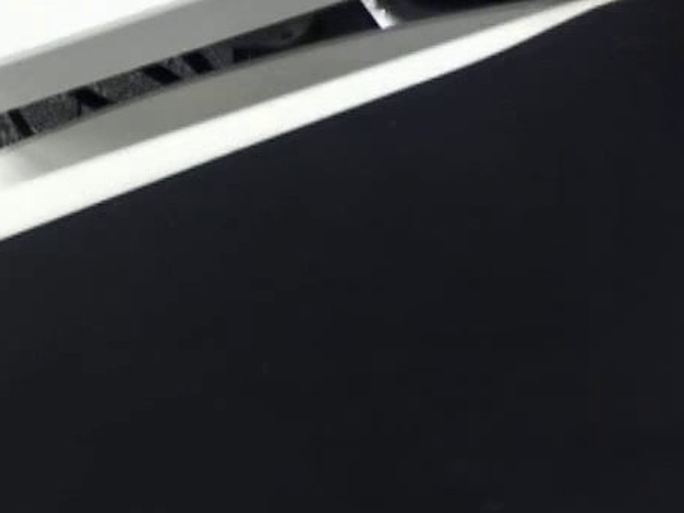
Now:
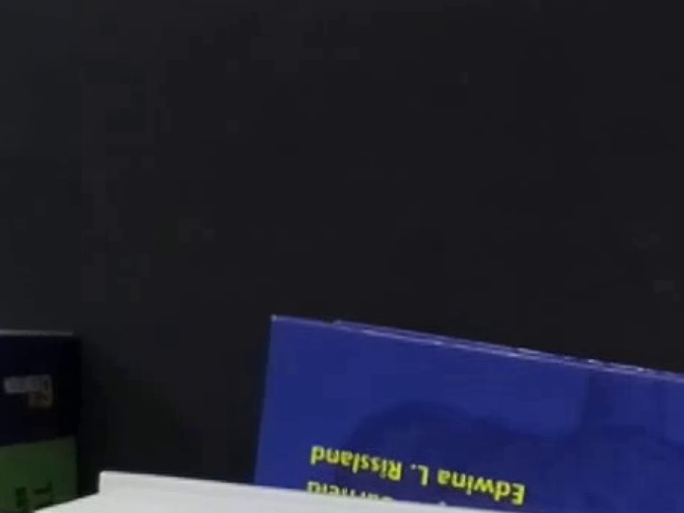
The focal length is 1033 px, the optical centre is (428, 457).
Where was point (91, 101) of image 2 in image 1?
out of view
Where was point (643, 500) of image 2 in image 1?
out of view
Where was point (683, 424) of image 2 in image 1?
out of view
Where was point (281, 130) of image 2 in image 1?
[111, 454]
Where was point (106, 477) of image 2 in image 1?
out of view
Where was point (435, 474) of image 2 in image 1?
out of view
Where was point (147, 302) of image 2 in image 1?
out of view
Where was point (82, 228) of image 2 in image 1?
out of view
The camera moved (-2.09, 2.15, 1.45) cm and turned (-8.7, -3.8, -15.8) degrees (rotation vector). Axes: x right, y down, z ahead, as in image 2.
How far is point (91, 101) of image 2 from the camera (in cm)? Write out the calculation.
Match in image 1: out of view, so can't triangulate
Depth ≈ 29.4 cm
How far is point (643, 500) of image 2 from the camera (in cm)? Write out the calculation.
Match in image 1: out of view, so can't triangulate
Depth ≈ 21.9 cm
